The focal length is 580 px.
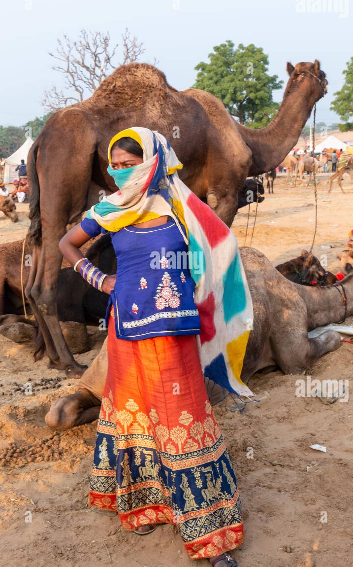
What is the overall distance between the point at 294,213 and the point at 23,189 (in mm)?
10629

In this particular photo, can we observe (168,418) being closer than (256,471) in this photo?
Yes

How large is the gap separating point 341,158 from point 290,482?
68.8 feet

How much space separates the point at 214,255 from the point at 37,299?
2801 millimetres

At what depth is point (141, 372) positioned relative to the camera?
2.81 m

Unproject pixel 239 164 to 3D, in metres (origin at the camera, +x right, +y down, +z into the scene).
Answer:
(0.67, -1.27, 6.24)

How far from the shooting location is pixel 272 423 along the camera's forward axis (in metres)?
4.12

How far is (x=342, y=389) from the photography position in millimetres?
4561

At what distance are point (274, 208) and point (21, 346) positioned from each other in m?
12.2

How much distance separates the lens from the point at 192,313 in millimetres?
2791

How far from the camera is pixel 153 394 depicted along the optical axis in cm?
278

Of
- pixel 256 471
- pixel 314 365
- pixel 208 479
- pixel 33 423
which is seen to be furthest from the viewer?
pixel 314 365

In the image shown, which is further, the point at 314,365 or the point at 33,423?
the point at 314,365

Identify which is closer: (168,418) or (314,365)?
(168,418)

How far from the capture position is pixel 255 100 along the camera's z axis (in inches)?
1084

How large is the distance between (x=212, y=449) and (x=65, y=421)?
1.25m

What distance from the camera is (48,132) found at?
5361 millimetres

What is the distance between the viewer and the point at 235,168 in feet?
20.5

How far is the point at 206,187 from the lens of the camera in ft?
20.8

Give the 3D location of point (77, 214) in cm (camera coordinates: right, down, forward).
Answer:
(-94, -66, 553)

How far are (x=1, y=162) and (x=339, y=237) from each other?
27609 millimetres

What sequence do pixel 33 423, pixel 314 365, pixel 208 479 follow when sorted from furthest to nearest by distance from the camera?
pixel 314 365
pixel 33 423
pixel 208 479

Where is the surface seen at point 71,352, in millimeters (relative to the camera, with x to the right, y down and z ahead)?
(-1006, 661, 5574)
